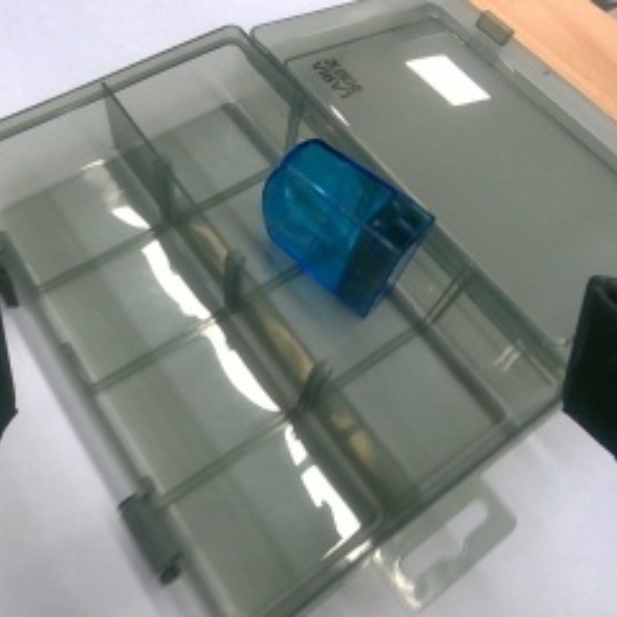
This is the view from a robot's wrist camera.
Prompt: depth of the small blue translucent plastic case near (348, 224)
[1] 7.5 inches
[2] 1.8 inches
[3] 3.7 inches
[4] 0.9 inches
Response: [1]

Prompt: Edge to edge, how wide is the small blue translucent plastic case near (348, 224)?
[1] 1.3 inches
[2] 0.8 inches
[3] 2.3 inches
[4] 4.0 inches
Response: [3]

